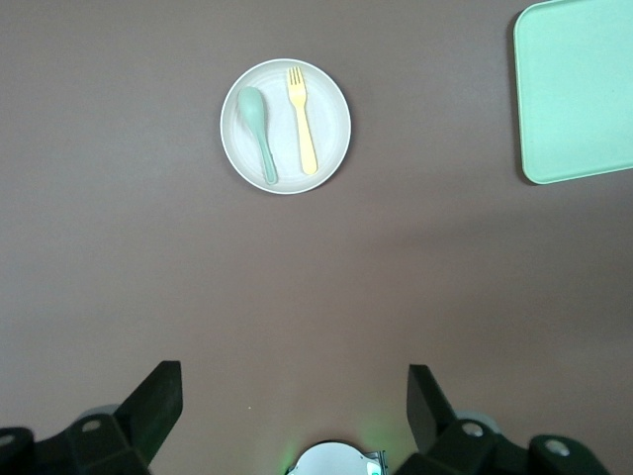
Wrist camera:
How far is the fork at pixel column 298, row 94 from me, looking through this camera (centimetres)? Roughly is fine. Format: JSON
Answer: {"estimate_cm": 58}
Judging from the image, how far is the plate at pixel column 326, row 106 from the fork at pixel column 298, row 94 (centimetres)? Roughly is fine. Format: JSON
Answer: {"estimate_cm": 5}
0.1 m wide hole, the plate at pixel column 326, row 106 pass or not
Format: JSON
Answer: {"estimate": false}
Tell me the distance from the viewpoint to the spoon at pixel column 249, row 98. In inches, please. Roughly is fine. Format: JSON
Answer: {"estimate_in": 23}
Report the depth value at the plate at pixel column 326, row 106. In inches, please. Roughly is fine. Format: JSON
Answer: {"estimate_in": 23}
